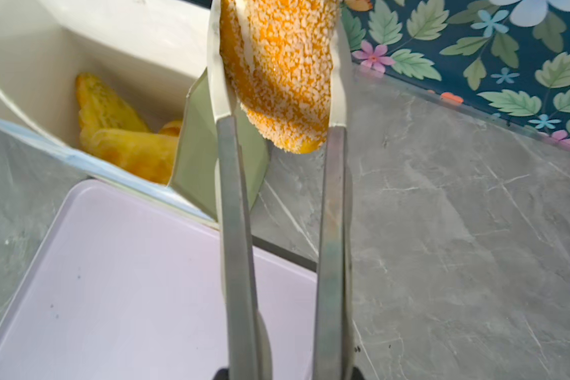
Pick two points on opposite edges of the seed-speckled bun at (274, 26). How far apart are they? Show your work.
Actual size ≈ 5.0 cm
Edge pixels: (220, 26), (334, 26)
Size in the image = 334 - 220 = 114 px
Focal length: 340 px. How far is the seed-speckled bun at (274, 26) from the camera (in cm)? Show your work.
Distance = focal length * actual size / size in the image = 340 * 5.0 / 114 = 14.9 cm
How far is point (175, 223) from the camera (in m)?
0.455
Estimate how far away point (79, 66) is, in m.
0.359
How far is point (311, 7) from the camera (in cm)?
14.0
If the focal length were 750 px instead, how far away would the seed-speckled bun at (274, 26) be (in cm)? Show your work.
Distance = focal length * actual size / size in the image = 750 * 5.0 / 114 = 32.9 cm
